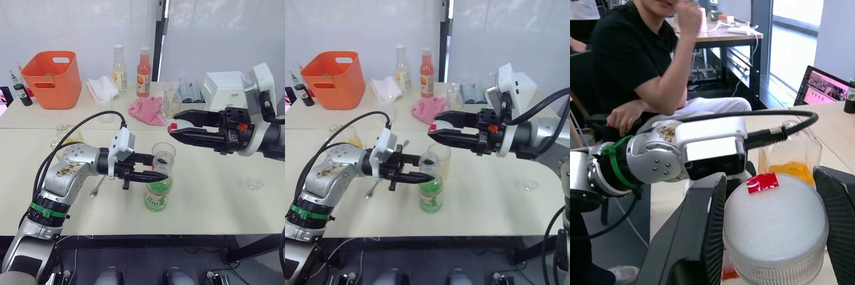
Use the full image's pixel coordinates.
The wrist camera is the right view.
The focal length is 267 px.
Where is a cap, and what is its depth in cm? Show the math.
Pixel: (775, 232)
Endpoints: (726, 248), (827, 221)
Size in pixels = √((827 − 726)² + (248 − 221)²) = 105 px
True size ≈ 3.4 cm
Distance = focal length × true size ÷ size in pixels = 267 × 3.4 ÷ 105 = 8.6 cm
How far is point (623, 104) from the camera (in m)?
0.935
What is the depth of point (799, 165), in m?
0.407
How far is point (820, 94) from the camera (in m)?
1.112
